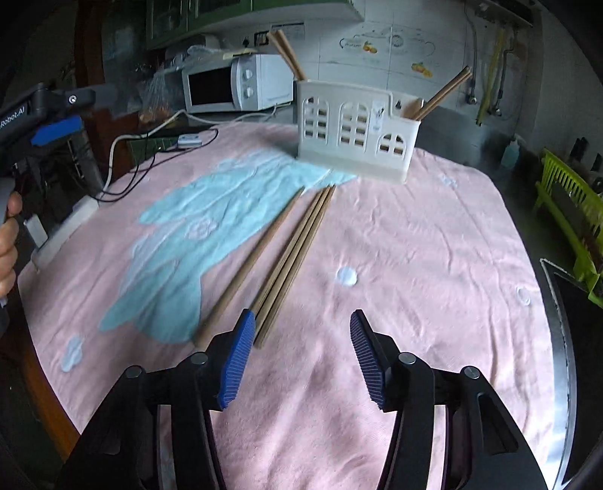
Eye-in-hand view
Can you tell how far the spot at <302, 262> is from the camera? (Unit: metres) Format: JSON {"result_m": 0.218}
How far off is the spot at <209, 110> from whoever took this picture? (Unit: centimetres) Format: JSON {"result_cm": 82.7}
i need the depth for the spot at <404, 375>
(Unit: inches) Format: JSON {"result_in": 2.7}
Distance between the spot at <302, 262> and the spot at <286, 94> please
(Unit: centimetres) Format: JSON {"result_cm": 98.7}
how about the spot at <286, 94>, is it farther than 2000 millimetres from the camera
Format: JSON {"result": false}
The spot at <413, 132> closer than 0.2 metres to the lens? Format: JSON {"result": false}
